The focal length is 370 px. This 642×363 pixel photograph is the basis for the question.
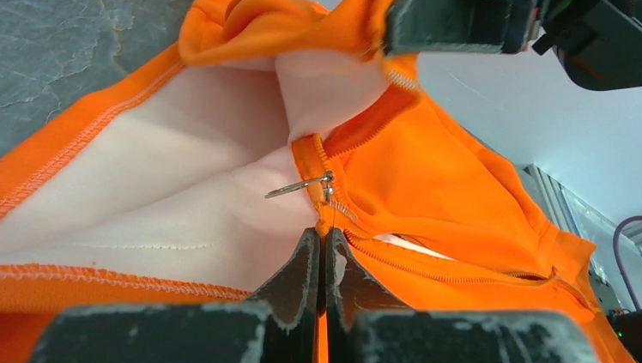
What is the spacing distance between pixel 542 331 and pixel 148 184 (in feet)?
0.76

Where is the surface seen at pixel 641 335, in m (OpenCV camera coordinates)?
(0.361, 0.174, 0.403)

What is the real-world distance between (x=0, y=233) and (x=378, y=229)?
0.728 ft

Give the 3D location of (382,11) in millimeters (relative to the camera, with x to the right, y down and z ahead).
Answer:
(21, -59, 130)

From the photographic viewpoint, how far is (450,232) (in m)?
0.33

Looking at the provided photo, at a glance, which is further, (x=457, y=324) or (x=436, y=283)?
(x=436, y=283)

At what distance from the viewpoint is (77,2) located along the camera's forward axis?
10.99 inches

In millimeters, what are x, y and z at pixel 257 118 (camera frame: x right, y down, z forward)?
(-50, -49, 295)

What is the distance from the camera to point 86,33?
26.7 centimetres

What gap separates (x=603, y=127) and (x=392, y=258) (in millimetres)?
519

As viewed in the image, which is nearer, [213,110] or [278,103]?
[213,110]

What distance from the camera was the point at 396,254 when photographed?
0.929ft

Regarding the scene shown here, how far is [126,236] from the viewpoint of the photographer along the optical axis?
0.613ft

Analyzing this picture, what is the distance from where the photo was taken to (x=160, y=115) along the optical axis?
0.26 meters

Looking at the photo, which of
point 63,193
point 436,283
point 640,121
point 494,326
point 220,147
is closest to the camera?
point 494,326

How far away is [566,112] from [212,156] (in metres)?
0.56

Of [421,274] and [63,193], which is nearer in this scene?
[63,193]

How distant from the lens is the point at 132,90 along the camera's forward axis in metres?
0.25

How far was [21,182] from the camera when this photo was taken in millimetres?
185

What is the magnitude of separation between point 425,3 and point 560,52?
15.7cm

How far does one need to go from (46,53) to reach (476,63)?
0.51m

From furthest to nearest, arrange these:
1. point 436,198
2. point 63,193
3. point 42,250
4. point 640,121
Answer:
point 640,121, point 436,198, point 63,193, point 42,250

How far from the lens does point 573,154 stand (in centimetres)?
62.3
